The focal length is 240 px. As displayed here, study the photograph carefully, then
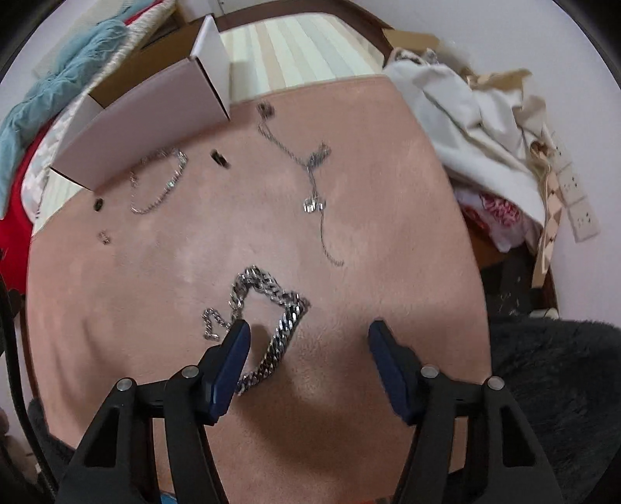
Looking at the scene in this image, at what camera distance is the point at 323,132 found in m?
0.15

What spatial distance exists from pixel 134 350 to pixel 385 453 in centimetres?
18.7

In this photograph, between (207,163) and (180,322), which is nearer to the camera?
(180,322)

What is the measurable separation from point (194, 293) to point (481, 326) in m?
0.18

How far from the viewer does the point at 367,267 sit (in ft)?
0.43

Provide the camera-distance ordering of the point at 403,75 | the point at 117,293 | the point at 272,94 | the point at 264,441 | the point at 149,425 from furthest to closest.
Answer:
the point at 403,75 → the point at 272,94 → the point at 117,293 → the point at 264,441 → the point at 149,425

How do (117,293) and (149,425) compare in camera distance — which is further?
(117,293)

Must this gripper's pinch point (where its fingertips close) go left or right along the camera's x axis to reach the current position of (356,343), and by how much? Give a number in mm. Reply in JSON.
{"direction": "right", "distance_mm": 25}

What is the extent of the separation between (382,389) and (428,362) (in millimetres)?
31

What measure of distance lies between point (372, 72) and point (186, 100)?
0.544ft

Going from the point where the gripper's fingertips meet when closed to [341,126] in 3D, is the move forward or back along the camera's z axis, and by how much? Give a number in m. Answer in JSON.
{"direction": "forward", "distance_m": 0.024}

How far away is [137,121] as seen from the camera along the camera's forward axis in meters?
0.13

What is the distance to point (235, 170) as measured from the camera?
15.4 cm

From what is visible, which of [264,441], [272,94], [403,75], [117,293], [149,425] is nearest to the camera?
[149,425]

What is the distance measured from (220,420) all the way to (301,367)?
68 mm

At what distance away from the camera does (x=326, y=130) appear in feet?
0.51

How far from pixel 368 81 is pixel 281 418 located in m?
0.27

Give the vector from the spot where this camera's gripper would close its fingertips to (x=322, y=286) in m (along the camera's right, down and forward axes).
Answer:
(0.006, -0.024, 0.003)

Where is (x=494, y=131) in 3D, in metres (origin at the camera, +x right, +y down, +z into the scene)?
(0.432, -0.308, 0.367)

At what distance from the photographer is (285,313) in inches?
5.16

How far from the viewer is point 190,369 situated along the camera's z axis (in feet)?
0.23

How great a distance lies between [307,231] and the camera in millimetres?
140

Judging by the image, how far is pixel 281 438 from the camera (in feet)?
0.38

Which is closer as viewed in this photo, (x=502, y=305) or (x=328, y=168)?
(x=328, y=168)

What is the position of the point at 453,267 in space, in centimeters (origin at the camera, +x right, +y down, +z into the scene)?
(8.8, 0.2, 12.7)

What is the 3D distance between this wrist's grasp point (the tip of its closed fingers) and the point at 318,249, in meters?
0.04

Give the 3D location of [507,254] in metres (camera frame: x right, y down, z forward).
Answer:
(0.577, -0.026, 0.519)
